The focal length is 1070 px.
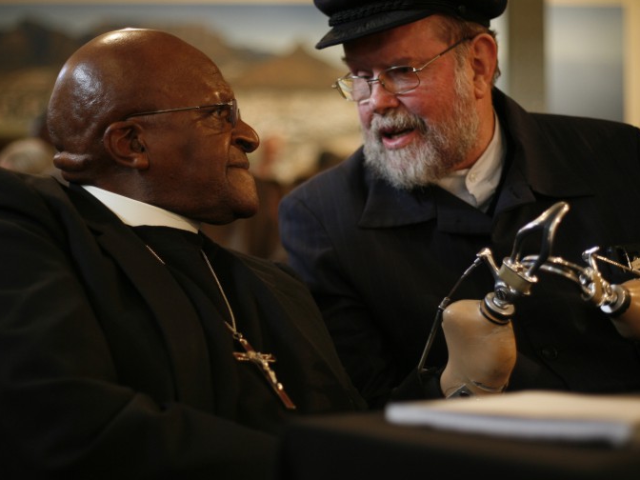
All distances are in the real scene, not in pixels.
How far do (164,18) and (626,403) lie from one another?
11515 mm

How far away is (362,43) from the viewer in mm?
2510

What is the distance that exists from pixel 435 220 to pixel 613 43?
10531 mm

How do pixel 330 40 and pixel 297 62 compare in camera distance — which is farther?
pixel 297 62

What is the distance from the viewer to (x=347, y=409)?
2007 millimetres

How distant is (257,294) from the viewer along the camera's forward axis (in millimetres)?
2084

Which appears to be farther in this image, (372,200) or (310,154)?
(310,154)

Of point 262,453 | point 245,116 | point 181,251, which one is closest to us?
point 262,453

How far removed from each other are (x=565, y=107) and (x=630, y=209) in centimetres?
1001

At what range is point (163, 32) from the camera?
2050 millimetres

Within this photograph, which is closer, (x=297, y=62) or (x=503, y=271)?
(x=503, y=271)

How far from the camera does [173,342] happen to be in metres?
1.72

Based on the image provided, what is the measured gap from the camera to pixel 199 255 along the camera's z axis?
2.04 meters

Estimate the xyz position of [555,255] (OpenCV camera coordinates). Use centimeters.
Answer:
(53, 4, 242)

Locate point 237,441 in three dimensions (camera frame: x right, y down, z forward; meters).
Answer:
(-0.12, 0.29, 1.53)

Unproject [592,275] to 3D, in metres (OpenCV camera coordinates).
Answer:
(0.47, 0.06, 1.84)

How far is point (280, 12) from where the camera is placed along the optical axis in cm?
1221

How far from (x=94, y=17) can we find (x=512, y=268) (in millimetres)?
11007

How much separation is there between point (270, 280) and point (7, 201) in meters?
0.64

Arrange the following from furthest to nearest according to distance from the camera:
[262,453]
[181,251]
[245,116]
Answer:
[245,116]
[181,251]
[262,453]

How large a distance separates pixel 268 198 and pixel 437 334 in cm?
463

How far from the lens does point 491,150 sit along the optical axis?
261 centimetres

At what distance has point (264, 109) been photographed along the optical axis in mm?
12332
